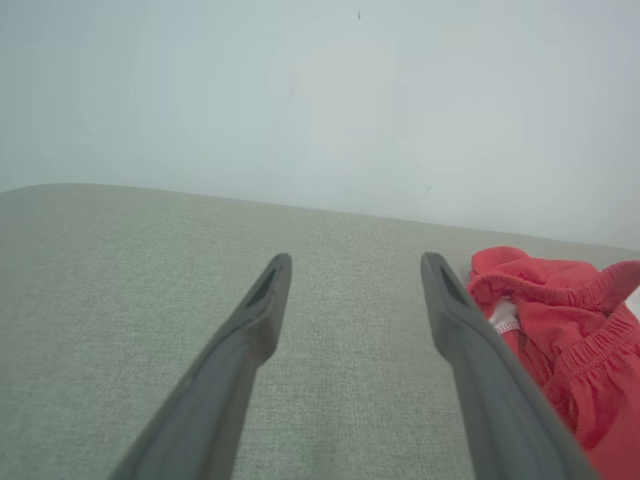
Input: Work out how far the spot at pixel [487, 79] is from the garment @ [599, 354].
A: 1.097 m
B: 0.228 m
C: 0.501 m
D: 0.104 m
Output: C: 0.501 m
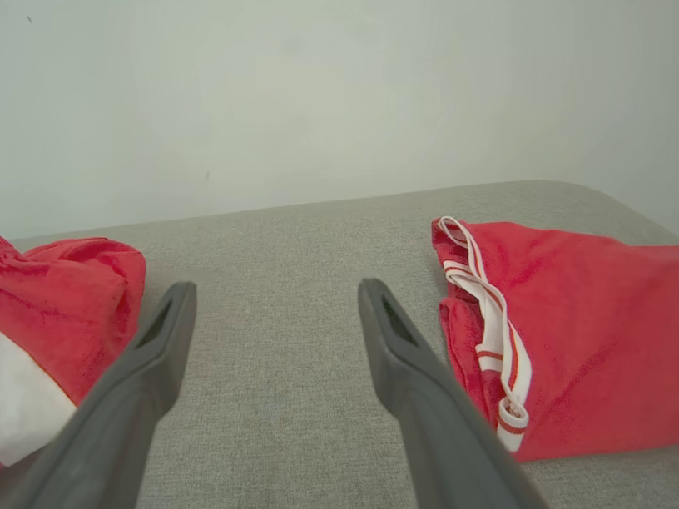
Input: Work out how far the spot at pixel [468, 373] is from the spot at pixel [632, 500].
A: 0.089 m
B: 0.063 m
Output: A: 0.089 m
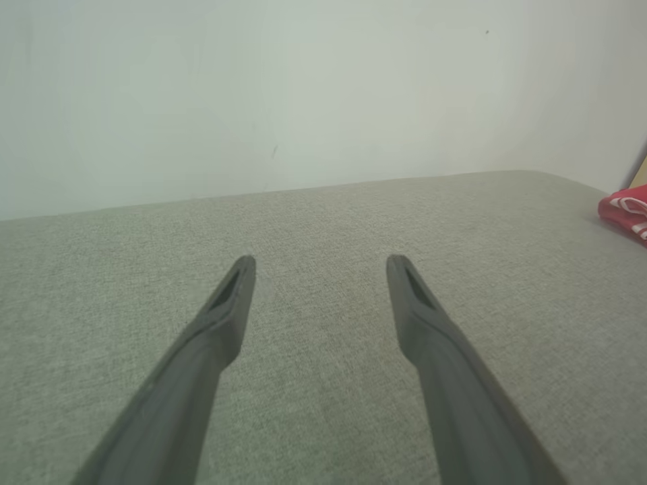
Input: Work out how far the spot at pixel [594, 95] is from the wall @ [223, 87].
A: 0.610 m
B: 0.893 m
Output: B: 0.893 m
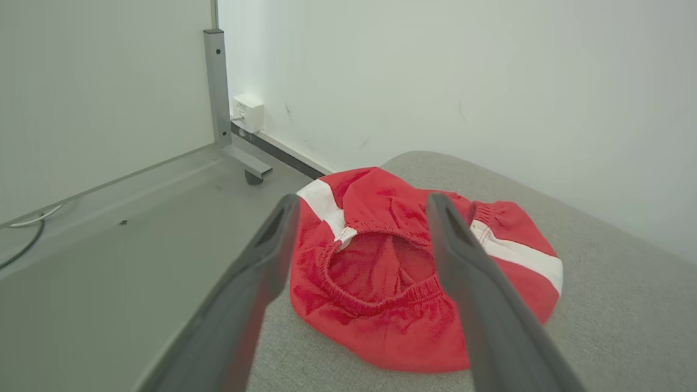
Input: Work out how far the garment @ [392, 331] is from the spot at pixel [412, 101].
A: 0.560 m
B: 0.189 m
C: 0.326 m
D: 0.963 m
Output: A: 0.560 m
